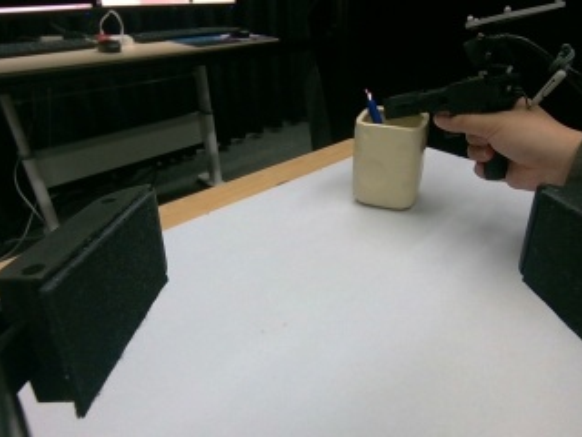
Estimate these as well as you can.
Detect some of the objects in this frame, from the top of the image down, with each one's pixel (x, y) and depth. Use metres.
- black keyboard: [166, 35], 1.501 m
- beige pen cup: [388, 164], 0.463 m

